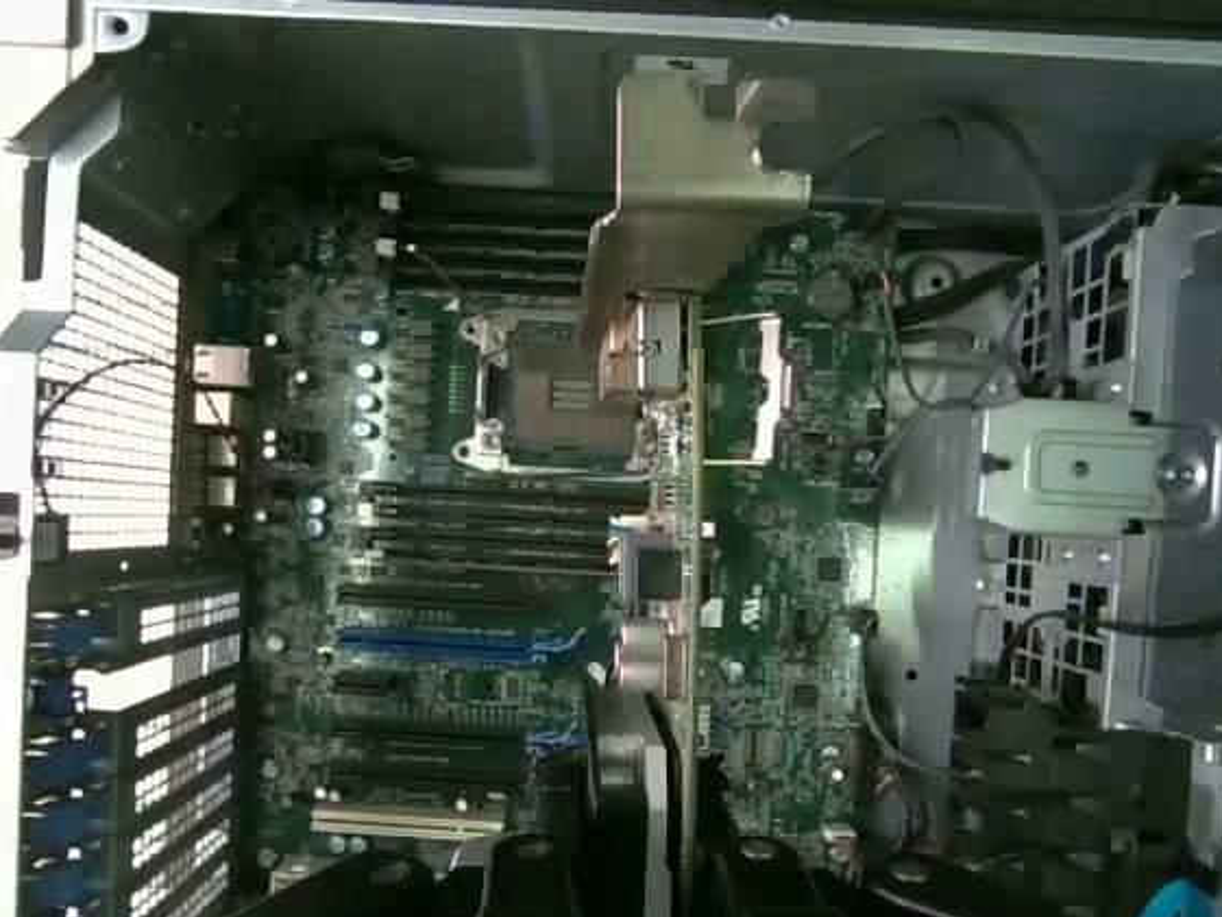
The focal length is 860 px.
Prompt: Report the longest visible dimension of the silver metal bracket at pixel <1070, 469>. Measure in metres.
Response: 0.088

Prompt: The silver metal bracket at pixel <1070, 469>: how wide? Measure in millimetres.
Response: 48

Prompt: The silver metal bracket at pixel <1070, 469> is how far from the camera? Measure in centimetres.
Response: 30.8

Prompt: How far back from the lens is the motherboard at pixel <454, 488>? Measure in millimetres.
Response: 390

